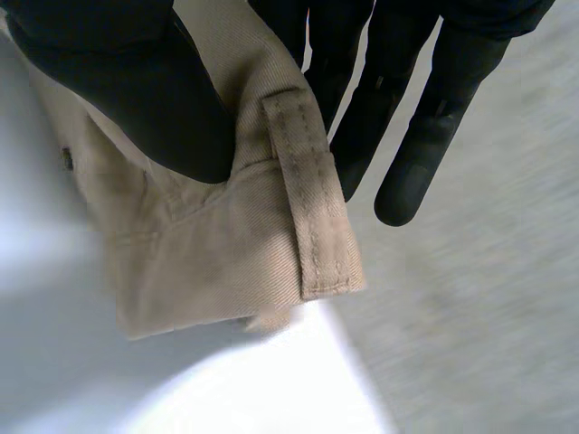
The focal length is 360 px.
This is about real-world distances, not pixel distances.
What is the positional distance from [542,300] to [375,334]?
228mm

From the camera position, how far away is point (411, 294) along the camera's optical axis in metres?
0.53

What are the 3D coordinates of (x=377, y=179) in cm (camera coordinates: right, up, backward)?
(13.9, 5.3, -54.5)

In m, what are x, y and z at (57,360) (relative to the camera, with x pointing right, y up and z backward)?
(-0.120, -0.077, -0.185)

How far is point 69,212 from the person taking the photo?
0.775 ft

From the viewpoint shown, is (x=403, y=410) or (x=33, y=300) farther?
(x=403, y=410)

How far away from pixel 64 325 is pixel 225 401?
136mm

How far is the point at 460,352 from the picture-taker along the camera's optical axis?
0.50 meters

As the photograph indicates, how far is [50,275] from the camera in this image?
205mm

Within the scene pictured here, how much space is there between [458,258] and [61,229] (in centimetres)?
48.0

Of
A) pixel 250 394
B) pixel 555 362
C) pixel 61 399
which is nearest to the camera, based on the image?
pixel 61 399

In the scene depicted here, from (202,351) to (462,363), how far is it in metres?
0.40

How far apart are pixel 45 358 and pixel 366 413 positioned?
0.44 meters

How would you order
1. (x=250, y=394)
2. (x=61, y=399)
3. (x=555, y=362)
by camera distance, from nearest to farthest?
(x=61, y=399) < (x=250, y=394) < (x=555, y=362)

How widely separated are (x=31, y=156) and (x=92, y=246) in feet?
0.23

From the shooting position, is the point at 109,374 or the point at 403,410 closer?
the point at 109,374

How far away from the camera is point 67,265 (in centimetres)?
21.7

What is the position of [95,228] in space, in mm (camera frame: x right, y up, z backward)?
(-134, -10, -248)

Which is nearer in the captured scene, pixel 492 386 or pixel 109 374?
pixel 109 374

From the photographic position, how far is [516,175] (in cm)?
47.7

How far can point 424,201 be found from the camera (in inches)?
20.47

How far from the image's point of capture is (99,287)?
22.8cm

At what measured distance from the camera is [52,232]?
0.22 metres
